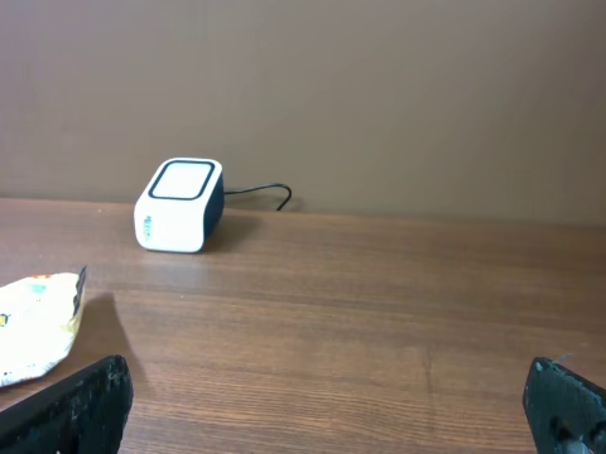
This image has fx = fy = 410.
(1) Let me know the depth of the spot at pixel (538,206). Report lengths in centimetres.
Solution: 58.7
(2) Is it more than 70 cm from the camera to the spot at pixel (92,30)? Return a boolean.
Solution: false
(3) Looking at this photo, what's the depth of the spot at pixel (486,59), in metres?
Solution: 0.513
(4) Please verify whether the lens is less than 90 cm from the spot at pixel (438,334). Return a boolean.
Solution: true
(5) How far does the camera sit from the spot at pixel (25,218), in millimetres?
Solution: 623
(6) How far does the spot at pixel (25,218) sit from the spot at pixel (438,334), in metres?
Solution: 0.598
